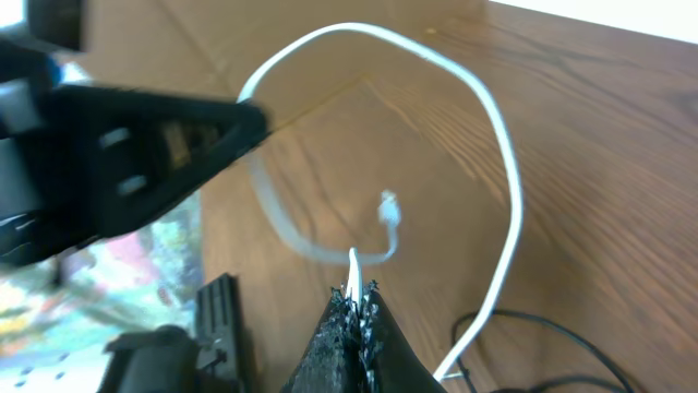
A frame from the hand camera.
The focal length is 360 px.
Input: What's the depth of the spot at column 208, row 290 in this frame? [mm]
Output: 540 mm
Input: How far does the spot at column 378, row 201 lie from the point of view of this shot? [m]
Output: 0.532 m
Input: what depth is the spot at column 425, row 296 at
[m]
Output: 0.403 m
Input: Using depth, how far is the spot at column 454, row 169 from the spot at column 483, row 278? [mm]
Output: 175 mm
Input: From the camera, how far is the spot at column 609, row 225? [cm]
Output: 36.4 cm
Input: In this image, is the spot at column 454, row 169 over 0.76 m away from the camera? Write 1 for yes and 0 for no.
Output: 0
